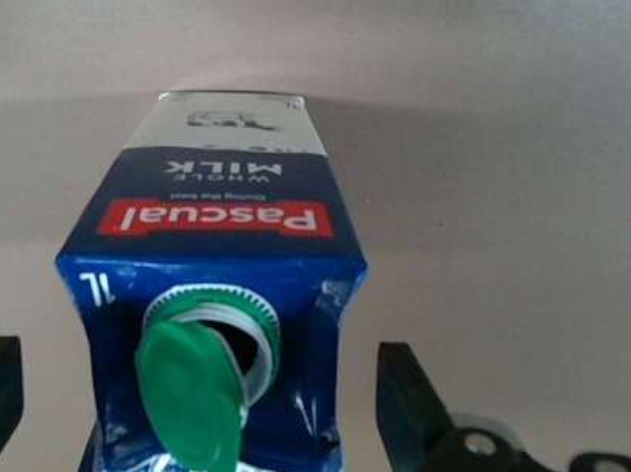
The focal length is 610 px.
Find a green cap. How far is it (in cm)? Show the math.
Location: (190, 385)
Opposite edges: (189, 323), (189, 468)
Size in the image = 468 - 323 = 145 px
True size: about 3.0 cm
Depth = focal length * true size / size in the image = 610 * 3.0 / 145 = 12.6 cm
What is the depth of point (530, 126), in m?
0.320
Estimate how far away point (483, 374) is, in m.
0.365
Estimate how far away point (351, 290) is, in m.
0.137
